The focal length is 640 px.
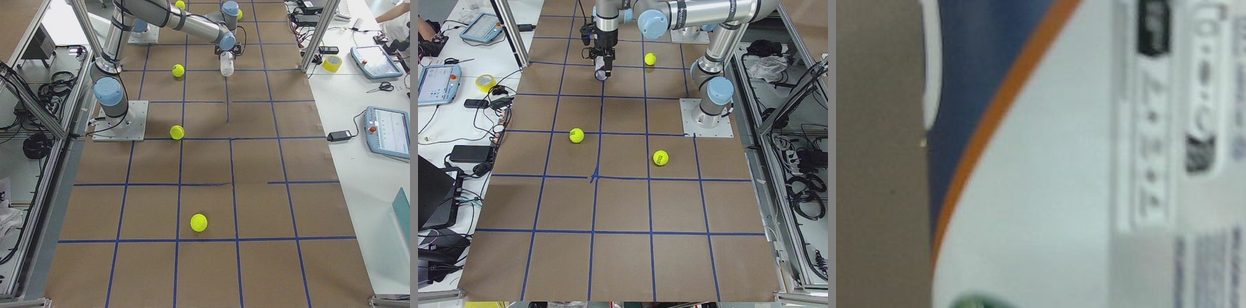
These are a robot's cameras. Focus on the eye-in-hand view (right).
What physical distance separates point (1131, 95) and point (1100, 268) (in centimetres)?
2.9

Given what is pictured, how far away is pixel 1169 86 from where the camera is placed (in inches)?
4.08

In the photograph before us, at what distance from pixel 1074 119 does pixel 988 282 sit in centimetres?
3.3

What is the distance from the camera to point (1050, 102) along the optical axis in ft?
0.35

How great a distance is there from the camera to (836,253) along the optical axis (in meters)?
0.19

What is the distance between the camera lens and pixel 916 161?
0.18m

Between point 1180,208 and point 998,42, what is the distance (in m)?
0.04

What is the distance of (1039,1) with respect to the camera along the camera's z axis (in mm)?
104

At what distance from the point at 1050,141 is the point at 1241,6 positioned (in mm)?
40

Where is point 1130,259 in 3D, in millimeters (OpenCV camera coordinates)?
(15, 18, 107)

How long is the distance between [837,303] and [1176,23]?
136 mm

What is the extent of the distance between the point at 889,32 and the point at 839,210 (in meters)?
0.05

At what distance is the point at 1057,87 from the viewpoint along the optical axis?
0.344 feet

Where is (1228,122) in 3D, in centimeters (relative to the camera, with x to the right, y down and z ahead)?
(3.2, -0.5, 10.8)

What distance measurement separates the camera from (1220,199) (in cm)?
10.9

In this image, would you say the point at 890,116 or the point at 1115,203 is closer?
the point at 1115,203

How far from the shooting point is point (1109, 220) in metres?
0.11

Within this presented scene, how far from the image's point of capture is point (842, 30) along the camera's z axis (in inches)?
7.14

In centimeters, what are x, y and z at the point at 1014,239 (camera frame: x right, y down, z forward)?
(-0.4, 1.5, 11.1)

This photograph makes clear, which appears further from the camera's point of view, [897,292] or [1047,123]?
[897,292]
